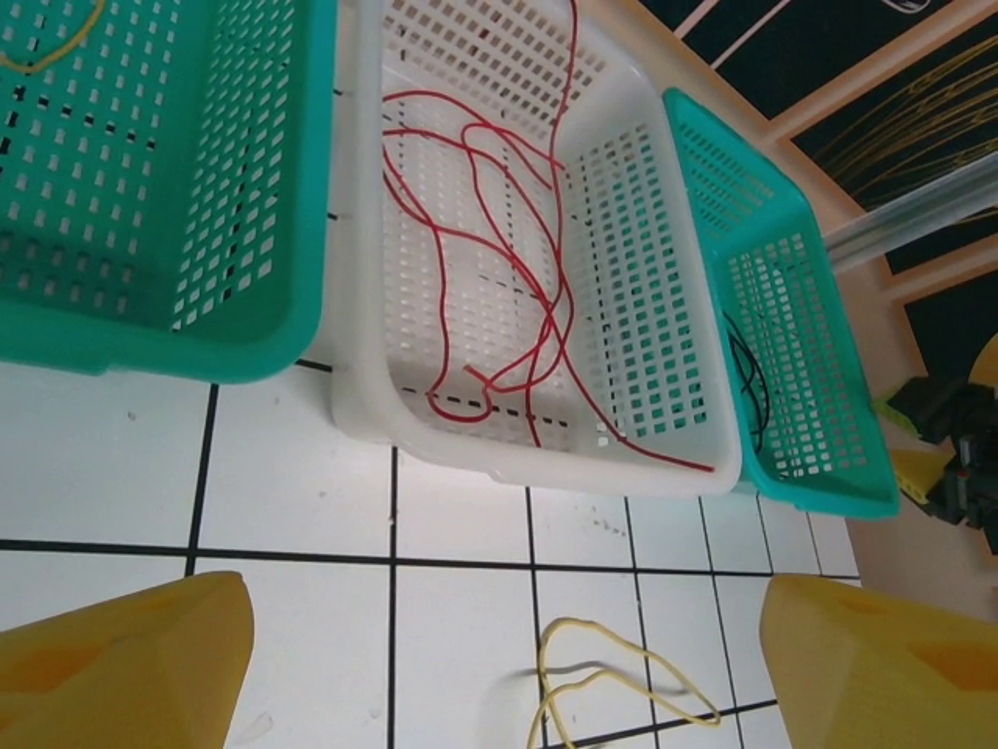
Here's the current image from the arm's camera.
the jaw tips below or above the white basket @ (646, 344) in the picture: below
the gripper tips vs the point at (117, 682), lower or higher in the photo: higher
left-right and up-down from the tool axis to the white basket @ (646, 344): 10.0 centimetres right, then 9.6 centimetres down
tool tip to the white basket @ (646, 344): 35.3 centimetres
